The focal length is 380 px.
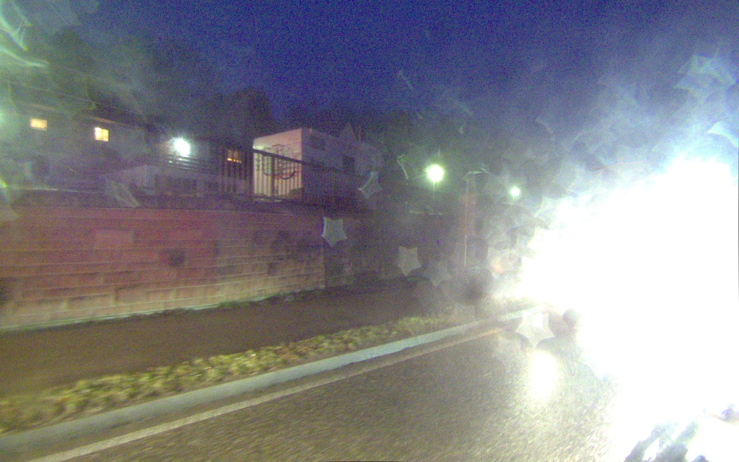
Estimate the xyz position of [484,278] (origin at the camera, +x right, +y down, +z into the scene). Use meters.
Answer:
(3.31, 1.39, 10.53)

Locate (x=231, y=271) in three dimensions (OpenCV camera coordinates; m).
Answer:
(-2.32, 0.76, 6.68)

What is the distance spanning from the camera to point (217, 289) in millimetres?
6428

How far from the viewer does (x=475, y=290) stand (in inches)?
338

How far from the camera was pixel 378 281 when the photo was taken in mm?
10597

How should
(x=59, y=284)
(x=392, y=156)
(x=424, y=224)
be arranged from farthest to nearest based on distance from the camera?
(x=392, y=156) → (x=424, y=224) → (x=59, y=284)

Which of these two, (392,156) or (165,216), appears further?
(392,156)

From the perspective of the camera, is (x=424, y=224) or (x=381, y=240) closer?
(x=381, y=240)

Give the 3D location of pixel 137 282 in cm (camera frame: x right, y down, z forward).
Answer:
(-341, 81, 573)

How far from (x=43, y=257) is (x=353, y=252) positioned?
21.1ft

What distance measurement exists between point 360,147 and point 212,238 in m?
9.28

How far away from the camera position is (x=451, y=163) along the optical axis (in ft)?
214

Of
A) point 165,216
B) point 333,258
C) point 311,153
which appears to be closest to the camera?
point 165,216

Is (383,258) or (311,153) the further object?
(311,153)

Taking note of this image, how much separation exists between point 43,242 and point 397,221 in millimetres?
9287

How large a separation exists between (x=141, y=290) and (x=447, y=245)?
41.8 feet

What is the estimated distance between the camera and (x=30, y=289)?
4.96 m

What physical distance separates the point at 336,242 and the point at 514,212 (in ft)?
80.9

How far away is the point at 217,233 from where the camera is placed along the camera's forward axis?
21.3ft

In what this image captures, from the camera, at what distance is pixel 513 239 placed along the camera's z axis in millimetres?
28383

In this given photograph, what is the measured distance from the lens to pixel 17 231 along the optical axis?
4902 millimetres

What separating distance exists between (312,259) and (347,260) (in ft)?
4.65

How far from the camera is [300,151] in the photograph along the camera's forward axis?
1205 cm
